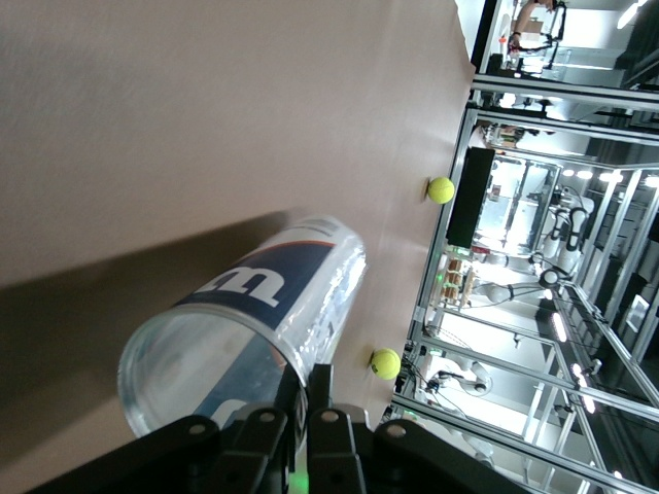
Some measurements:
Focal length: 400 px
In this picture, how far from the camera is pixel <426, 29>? Approx. 606 millimeters.
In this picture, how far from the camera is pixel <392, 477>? Approx. 107 millimeters.
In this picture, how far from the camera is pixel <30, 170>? Approx. 139 millimeters.
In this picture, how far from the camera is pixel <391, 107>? Approx. 538 millimeters.
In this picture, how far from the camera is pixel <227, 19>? Approx. 209 millimeters.
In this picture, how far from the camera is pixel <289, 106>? Approx. 292 millimeters.
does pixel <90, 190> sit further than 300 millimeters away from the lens No.
